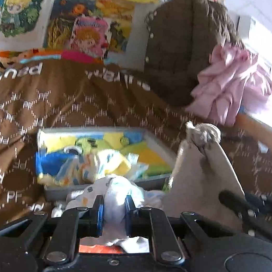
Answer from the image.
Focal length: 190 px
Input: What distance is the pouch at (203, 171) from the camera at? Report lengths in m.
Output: Estimated at 0.232 m.
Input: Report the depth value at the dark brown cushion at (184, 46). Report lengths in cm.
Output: 86.0 cm, roughly.
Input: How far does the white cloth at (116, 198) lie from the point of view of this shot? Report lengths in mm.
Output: Close to 123 mm.
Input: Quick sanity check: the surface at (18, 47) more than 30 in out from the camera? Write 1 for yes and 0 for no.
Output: 1
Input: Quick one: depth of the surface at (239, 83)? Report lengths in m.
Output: It's 0.655 m away.
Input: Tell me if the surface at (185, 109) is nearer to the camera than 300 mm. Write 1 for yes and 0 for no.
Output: 0
